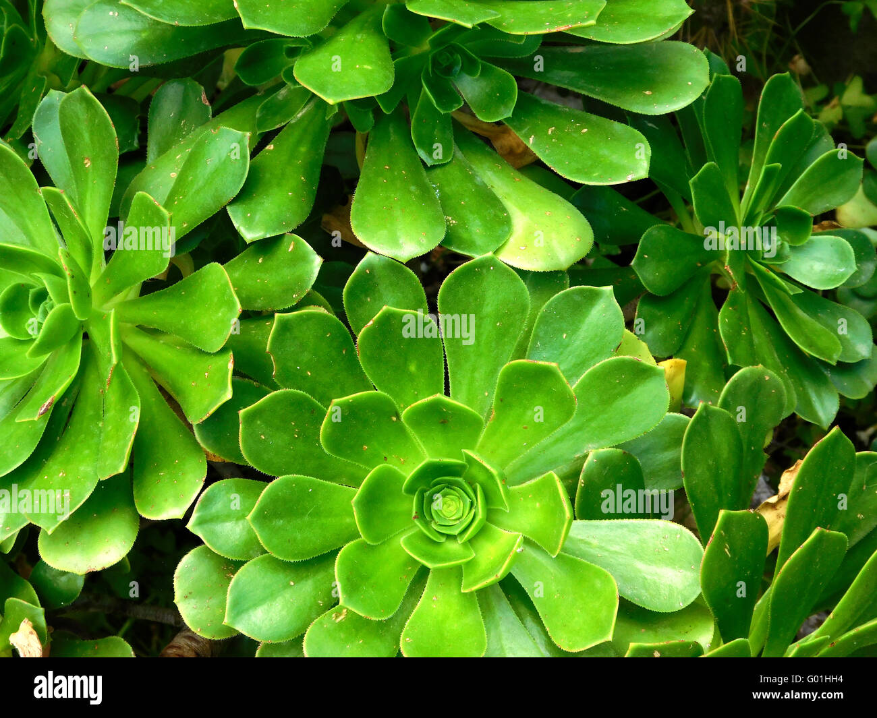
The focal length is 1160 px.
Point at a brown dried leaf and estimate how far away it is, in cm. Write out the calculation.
Position in the image: (500, 139)
Edges: (456, 111), (534, 161)
Size in the image = sqrt((534 - 456)^2 + (161 - 111)^2) = 93 px
Real size ≈ 5.5 cm
Depth = focal length * real size / size in the image = 1160 * 5.5 / 93 = 68.6 cm
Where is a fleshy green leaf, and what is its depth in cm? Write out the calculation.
Position in the image: (481, 327)
Edges: (472, 408), (490, 255)
Size in the image = sqrt((490 - 472)^2 + (408 - 255)^2) = 154 px
Real size ≈ 7.5 cm
Depth = focal length * real size / size in the image = 1160 * 7.5 / 154 = 56.5 cm
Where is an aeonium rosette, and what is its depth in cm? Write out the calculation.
Position in the image: (438, 478)
Edges: (180, 565), (666, 399)
Size in the image = sqrt((666 - 180)^2 + (565 - 399)^2) = 514 px
Real size ≈ 24.4 cm
Depth = focal length * real size / size in the image = 1160 * 24.4 / 514 = 55.1 cm
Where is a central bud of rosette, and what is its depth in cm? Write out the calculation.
Position in the image: (450, 508)
Edges: (414, 510), (486, 507)
Size in the image = sqrt((486 - 414)^2 + (510 - 507)^2) = 72 px
Real size ≈ 3.4 cm
Depth = focal length * real size / size in the image = 1160 * 3.4 / 72 = 54.8 cm
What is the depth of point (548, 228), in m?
0.58
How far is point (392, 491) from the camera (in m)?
0.55
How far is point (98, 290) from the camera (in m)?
0.59
